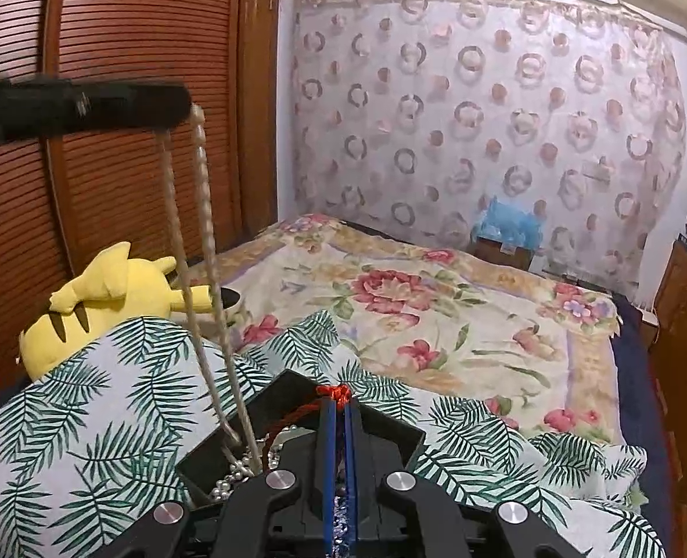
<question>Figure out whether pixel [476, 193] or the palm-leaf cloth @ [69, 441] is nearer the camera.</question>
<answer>The closer one is the palm-leaf cloth @ [69, 441].</answer>
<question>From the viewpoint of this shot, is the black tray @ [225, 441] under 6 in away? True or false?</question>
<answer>false</answer>
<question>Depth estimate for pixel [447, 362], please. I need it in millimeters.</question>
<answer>810 mm or so.</answer>
